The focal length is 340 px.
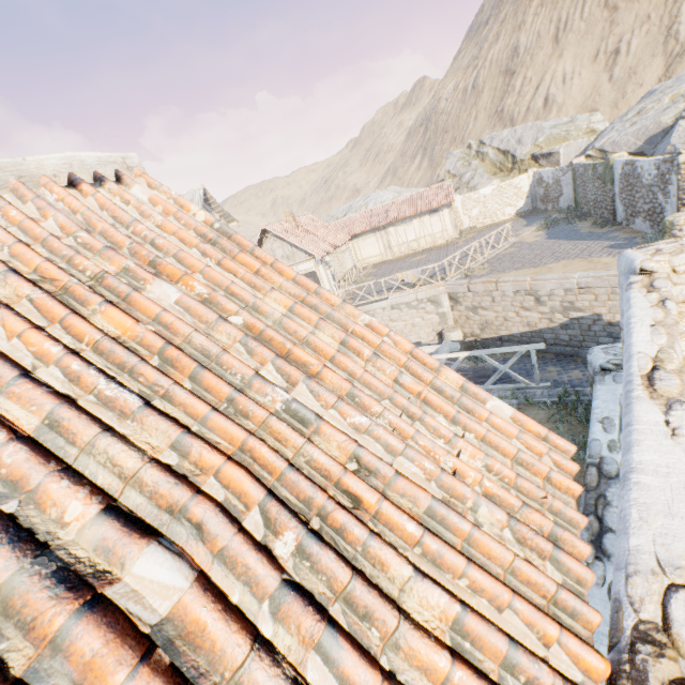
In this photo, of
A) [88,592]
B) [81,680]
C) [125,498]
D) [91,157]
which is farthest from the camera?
[91,157]

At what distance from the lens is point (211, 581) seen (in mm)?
1187

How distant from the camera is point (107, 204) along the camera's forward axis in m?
2.49

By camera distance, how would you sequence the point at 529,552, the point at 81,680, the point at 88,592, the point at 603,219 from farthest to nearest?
the point at 603,219 → the point at 529,552 → the point at 88,592 → the point at 81,680

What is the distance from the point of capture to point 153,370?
5.32 ft

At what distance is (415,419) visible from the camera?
2.13m

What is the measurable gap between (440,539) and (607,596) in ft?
10.2

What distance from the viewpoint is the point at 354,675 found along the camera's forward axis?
1.10 metres

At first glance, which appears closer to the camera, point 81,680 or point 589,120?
point 81,680

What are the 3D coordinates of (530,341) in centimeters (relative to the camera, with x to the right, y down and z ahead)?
(845, -2, 1541)

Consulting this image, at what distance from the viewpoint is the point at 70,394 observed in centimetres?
146

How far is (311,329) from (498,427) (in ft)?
4.72

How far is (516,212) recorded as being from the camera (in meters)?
29.0

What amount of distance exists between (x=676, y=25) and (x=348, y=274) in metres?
46.0

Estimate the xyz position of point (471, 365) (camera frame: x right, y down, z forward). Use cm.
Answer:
(605, 108, 1608)

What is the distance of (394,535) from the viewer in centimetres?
153

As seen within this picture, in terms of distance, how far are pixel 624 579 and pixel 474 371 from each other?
47.8 feet

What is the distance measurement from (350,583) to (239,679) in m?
0.44

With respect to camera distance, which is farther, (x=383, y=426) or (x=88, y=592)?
(x=383, y=426)

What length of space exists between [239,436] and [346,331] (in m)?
1.19

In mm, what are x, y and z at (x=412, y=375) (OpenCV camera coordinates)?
(496, 231, 2422)

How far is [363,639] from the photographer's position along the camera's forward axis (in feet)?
3.99
